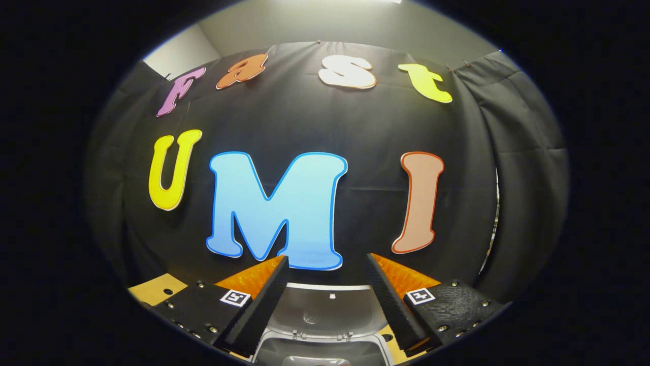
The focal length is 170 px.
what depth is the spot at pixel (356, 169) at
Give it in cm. 36.5 centimetres
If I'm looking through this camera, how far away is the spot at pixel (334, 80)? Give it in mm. 404 millimetres
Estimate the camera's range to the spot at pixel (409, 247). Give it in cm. 37.0 centimetres
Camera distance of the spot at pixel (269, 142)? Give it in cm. 36.8 centimetres
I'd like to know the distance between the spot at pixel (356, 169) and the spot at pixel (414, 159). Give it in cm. 16.4 centimetres
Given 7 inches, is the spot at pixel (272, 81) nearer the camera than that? No
